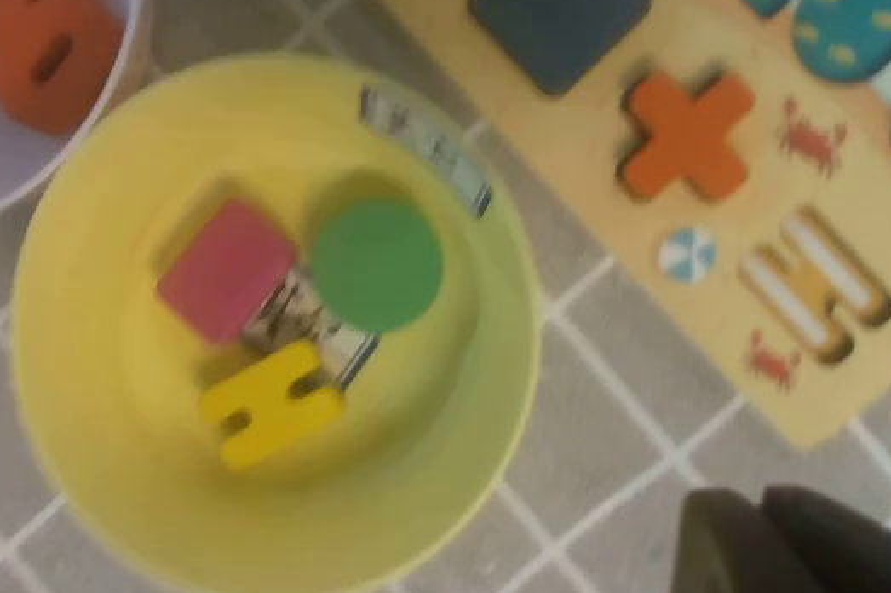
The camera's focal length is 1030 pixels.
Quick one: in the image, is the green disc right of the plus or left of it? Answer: left
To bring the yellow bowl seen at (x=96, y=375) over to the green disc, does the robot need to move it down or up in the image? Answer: up
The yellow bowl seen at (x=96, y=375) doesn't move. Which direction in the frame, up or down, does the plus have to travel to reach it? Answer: down
